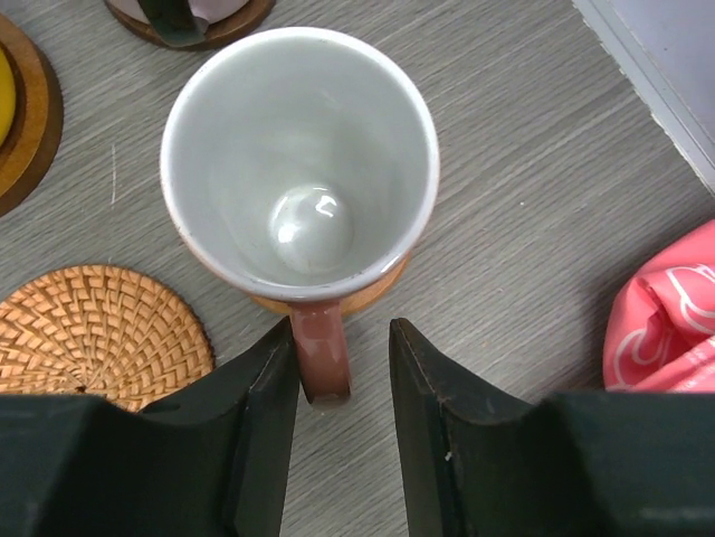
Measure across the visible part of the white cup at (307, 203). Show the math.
True size ≈ 6.4 cm
Edges: (217, 275), (427, 109)
Size in the image = √((427 − 217)² + (275 − 109)²) = 268 px
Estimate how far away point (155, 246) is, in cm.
19.5
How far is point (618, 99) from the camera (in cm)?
21.4
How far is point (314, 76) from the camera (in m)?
0.116
